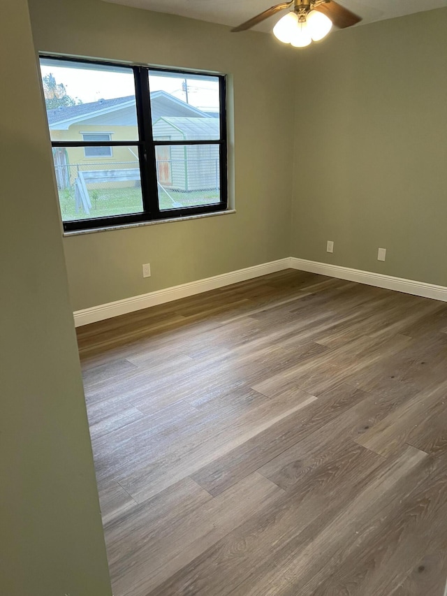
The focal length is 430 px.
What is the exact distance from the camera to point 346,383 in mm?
2568

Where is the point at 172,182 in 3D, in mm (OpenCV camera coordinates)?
(-465, -1059, 3906)

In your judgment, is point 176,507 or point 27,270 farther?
point 176,507

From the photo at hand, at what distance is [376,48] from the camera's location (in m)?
3.82

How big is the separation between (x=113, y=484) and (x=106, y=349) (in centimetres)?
141

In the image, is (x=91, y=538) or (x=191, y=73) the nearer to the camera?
(x=91, y=538)

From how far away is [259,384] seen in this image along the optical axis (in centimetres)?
259

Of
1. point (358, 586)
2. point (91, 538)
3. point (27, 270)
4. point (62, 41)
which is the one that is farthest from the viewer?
point (62, 41)

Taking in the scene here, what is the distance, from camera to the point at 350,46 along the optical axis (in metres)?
3.98

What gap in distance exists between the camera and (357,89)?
405 cm

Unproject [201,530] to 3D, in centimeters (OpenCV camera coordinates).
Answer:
(-8, 87, 160)

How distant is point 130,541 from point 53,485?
0.82m

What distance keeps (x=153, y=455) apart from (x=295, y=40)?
8.11 ft

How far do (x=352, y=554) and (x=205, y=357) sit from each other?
165 cm

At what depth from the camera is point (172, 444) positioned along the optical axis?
2.08 metres

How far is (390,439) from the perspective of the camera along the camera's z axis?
6.81 feet

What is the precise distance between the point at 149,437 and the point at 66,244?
181cm

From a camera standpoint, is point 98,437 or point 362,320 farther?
point 362,320

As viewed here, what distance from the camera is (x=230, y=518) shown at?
1.65 meters

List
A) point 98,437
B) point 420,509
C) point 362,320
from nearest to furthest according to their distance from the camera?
point 420,509, point 98,437, point 362,320

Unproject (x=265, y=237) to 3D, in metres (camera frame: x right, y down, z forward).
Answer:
(0.47, -0.68, 4.73)

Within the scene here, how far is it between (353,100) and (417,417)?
10.3 ft

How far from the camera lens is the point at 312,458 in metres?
1.96
